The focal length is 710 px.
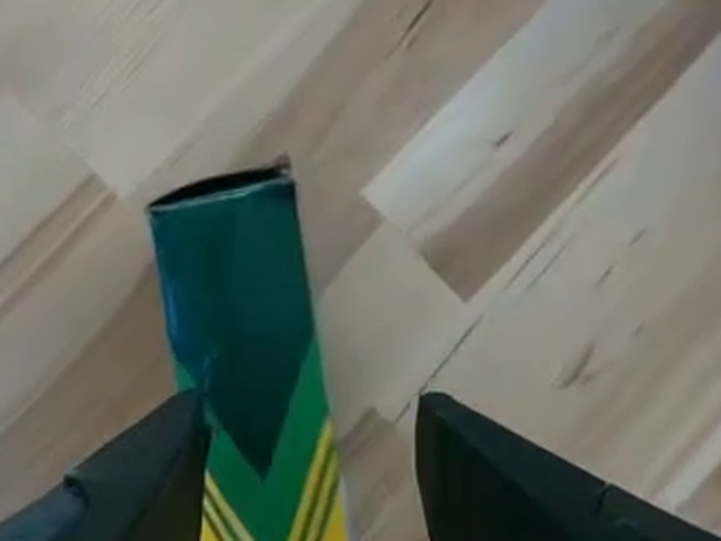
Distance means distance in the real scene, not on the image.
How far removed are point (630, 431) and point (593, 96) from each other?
0.323 feet

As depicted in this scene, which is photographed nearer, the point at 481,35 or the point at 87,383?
the point at 87,383

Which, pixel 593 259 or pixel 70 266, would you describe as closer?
pixel 70 266

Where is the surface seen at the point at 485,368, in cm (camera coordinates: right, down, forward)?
(3.5, 2.8, 20.6)

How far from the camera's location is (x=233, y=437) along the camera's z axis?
0.483ft

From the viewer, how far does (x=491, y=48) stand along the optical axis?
21.3 cm

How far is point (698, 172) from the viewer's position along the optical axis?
0.746ft

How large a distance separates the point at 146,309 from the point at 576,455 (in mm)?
130

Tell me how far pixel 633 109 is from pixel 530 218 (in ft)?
0.152

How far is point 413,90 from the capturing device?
0.676 feet

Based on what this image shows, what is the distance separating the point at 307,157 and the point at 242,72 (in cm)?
2.9

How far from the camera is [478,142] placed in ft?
0.689

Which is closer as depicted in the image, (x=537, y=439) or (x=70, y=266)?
(x=70, y=266)

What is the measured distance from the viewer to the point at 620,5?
8.84 inches

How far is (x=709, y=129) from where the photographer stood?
0.752ft

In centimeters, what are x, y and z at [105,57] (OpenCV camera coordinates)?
(-6.9, -5.7, 18.4)

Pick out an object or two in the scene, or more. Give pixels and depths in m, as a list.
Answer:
- small carton [244, 398]: 0.148 m

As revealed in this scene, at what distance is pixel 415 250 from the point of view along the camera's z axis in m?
0.203
